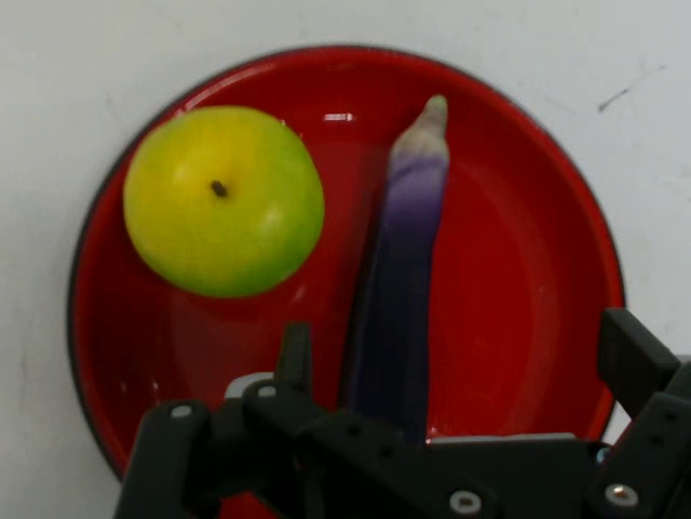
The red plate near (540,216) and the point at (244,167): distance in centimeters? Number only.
15

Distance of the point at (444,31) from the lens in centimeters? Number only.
35

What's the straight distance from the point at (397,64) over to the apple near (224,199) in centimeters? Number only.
11

